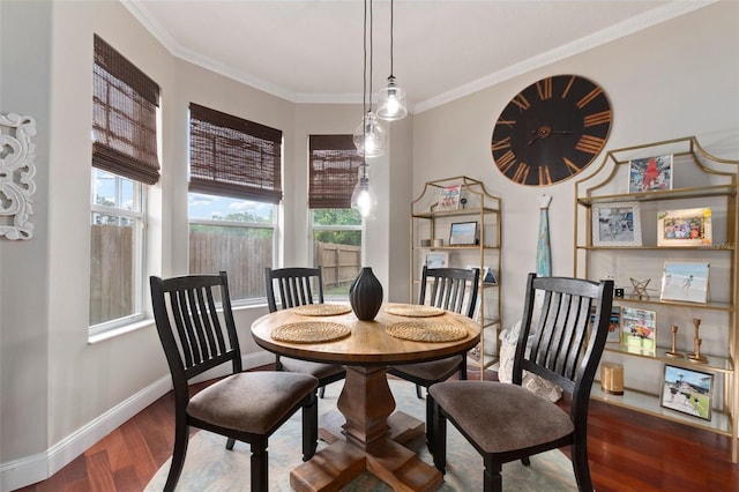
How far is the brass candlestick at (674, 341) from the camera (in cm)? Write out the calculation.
Endpoints: (672, 324), (677, 358)
Real span ≈ 21.0 cm
Span in the image = sqrt((677 - 672)^2 + (358 - 324)^2) = 34 px
Focal length ≈ 330 px
Depth = focal length * real span / span in the image = 330 * 21.0 / 34 = 203.8 cm
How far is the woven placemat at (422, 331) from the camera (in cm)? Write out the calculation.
Endpoints: (386, 330), (468, 335)
Real span ≈ 37.1 cm
Span in the image = sqrt((468 - 386)^2 + (335 - 330)^2) = 82 px
Depth = focal length * real span / span in the image = 330 * 37.1 / 82 = 149.3 cm
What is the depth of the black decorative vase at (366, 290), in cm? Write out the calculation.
Endpoints: (366, 266), (366, 321)
Real span ≈ 28.4 cm
Span in the image = 321 - 266 = 55 px
Depth = focal length * real span / span in the image = 330 * 28.4 / 55 = 170.4 cm
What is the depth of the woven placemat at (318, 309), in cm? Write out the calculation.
Endpoints: (293, 310), (351, 310)
Real span ≈ 34.8 cm
Span in the image = 351 - 293 = 58 px
Depth = focal length * real span / span in the image = 330 * 34.8 / 58 = 198.0 cm
